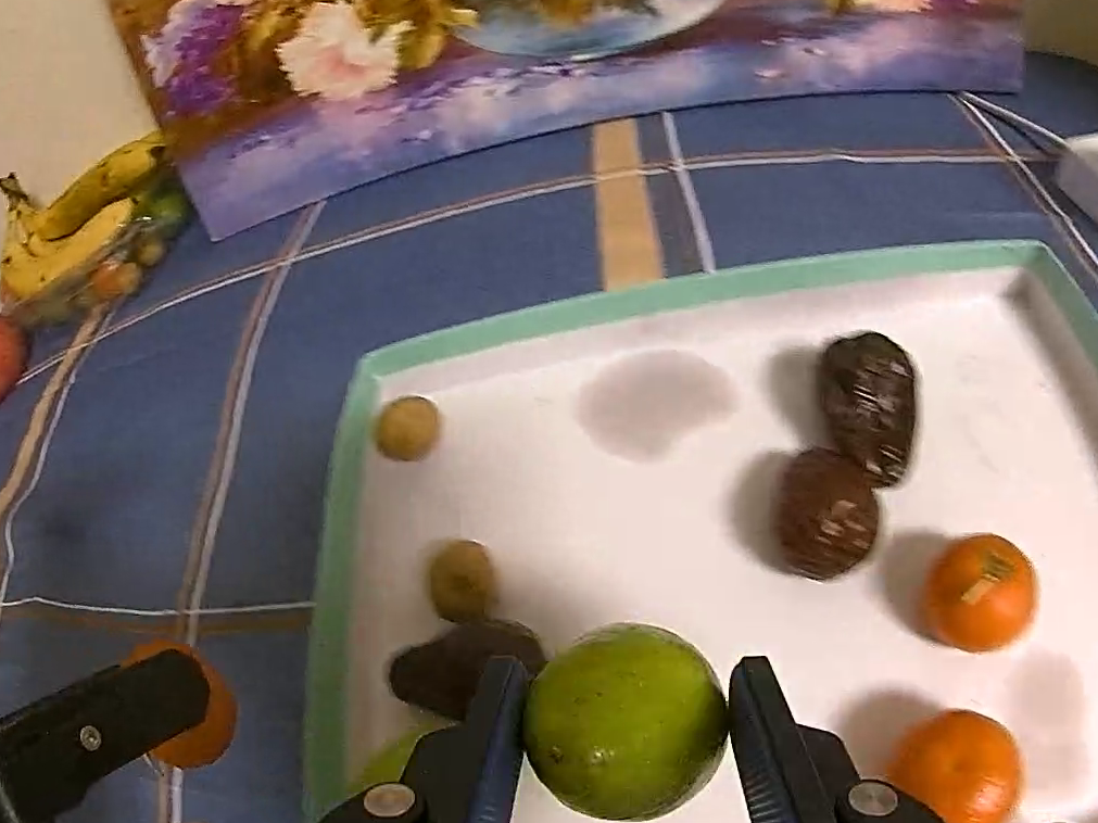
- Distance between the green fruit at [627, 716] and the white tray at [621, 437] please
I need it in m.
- Around 0.152 metres
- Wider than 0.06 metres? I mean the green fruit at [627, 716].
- No
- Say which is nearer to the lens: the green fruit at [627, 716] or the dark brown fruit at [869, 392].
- The green fruit
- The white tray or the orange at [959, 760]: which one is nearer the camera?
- The orange
